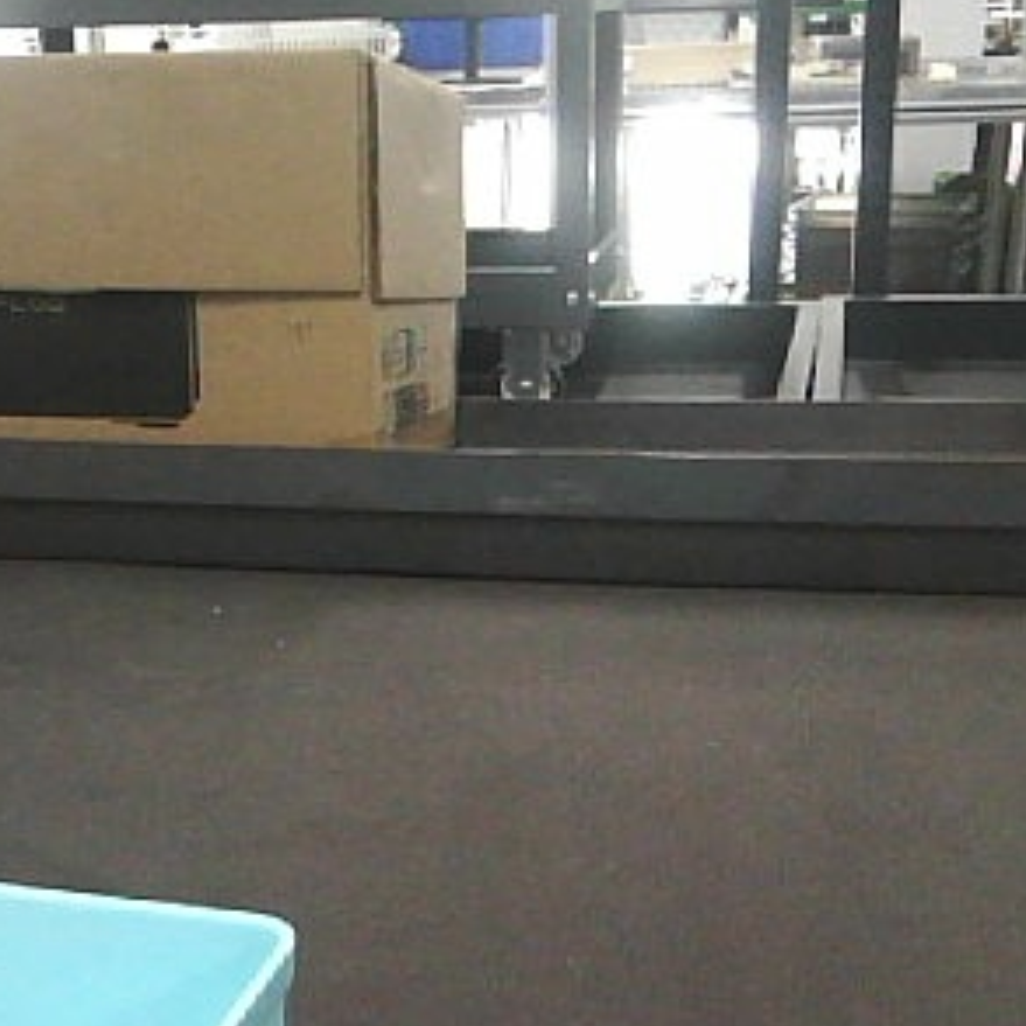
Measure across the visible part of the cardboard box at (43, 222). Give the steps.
True span ~ 22.2 cm
Edge pixels: (43, 57), (43, 435)
Span in pixels = 435 - 57 = 378 px
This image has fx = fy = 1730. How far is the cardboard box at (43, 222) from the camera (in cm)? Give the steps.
Distance from the camera = focal length * true span / span in pixels = 1730 * 22.2 / 378 = 101.6 cm
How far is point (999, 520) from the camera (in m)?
0.95
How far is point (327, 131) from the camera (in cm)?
99.6
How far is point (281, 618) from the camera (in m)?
0.97
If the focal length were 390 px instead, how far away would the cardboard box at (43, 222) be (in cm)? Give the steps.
Distance from the camera = focal length * true span / span in pixels = 390 * 22.2 / 378 = 22.9 cm
